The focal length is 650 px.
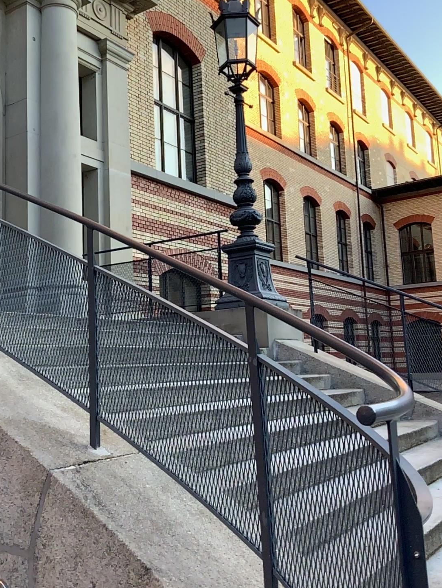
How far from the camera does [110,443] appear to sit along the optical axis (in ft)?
9.18

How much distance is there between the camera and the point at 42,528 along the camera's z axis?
98.5 inches

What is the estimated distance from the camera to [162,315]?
2.54 meters

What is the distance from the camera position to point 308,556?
1.94m

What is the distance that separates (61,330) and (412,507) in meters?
2.10

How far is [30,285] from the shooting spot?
314 centimetres

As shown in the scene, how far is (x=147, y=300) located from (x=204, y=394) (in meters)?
0.49

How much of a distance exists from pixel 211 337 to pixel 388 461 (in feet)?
3.68

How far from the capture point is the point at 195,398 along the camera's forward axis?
7.86ft

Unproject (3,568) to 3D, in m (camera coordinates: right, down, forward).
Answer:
(-0.88, 1.11, 2.65)

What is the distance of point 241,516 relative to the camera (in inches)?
87.1

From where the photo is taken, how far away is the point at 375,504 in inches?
65.7

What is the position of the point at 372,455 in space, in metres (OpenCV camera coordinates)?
(0.39, 0.42, 1.71)

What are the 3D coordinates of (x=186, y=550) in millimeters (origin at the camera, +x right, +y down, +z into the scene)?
(-117, 863, 2219)

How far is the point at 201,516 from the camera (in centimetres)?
241
